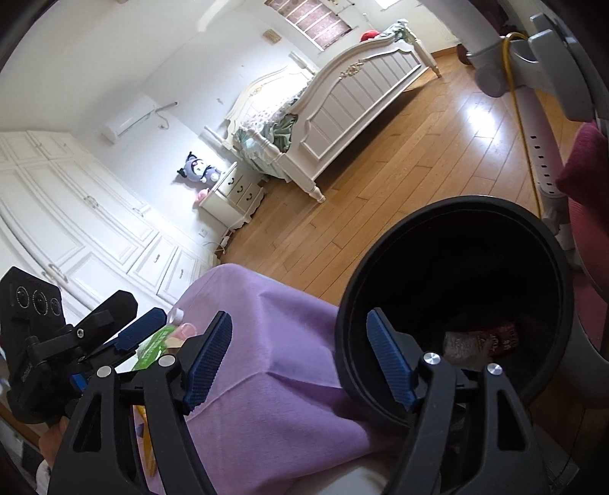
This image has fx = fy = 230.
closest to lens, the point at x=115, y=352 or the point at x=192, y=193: point at x=115, y=352
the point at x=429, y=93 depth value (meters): 1.42
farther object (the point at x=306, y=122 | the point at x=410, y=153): point at x=306, y=122
